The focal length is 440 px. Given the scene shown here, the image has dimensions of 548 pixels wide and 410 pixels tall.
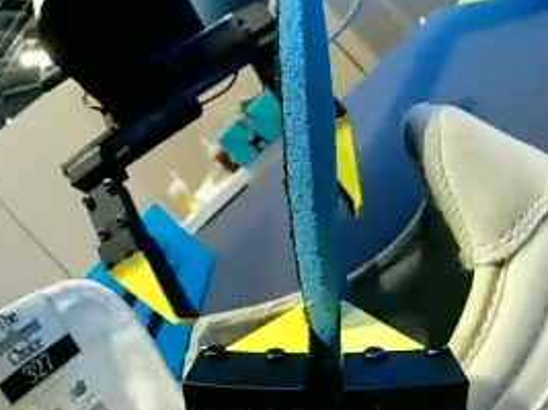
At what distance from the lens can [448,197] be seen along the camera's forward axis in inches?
3.38

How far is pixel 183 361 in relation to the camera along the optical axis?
0.474 metres

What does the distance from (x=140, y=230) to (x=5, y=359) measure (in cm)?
8.8

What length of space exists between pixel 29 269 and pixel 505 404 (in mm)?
2704

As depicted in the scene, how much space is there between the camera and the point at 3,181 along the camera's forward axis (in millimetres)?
2289

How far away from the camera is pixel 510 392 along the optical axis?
3.22 inches

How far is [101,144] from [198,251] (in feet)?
1.693

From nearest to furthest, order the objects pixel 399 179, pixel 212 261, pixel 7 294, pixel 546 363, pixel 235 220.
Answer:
pixel 546 363, pixel 399 179, pixel 212 261, pixel 235 220, pixel 7 294

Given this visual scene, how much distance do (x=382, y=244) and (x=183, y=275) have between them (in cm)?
36.4

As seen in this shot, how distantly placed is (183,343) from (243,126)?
4.221ft

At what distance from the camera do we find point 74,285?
0.466 ft

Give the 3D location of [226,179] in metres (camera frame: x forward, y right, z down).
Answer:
(1.878, -0.205, -0.108)

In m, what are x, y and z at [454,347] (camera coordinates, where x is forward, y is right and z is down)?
(0.086, 0.038, 0.032)

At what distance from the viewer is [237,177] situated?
1774 millimetres

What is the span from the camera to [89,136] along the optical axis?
8.750ft

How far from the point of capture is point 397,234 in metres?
0.327

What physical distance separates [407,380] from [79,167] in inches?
7.05

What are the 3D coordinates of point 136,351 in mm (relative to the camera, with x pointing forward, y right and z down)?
(145, -50, 54)

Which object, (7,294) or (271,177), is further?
(7,294)

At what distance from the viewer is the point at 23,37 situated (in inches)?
208.22

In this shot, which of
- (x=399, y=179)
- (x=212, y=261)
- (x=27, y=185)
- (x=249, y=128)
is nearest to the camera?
(x=399, y=179)

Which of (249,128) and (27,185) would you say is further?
(27,185)

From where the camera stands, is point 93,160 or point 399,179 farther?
point 399,179
